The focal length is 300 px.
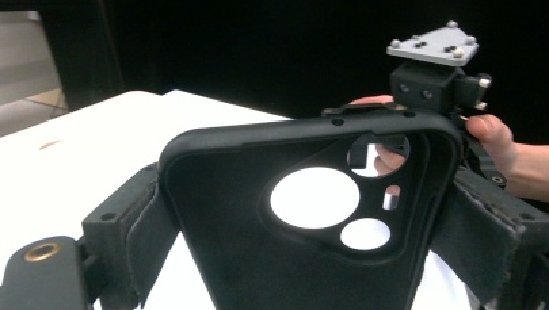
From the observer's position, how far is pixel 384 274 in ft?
0.316

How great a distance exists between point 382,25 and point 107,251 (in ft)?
3.376

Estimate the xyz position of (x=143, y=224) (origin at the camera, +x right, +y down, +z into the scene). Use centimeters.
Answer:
(-3.0, 1.6, 6.7)

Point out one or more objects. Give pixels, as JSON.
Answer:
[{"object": "phone case", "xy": [302, 217]}]

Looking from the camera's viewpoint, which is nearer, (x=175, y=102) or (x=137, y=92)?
(x=175, y=102)

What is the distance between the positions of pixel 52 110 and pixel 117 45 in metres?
0.840

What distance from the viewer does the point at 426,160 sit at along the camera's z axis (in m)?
0.077

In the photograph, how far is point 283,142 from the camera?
7.4 cm

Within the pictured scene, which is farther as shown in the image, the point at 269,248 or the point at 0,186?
the point at 0,186

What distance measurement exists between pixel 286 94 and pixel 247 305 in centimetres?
109.8

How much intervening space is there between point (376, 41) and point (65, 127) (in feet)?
2.881

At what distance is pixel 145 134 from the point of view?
0.433 m

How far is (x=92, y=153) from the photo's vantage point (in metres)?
0.375

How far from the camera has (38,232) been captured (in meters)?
0.261

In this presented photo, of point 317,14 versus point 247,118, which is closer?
point 247,118

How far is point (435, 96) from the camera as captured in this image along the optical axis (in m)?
0.212

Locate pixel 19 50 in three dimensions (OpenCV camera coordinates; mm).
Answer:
(-1209, -495, 1375)

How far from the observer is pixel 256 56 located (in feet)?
3.766
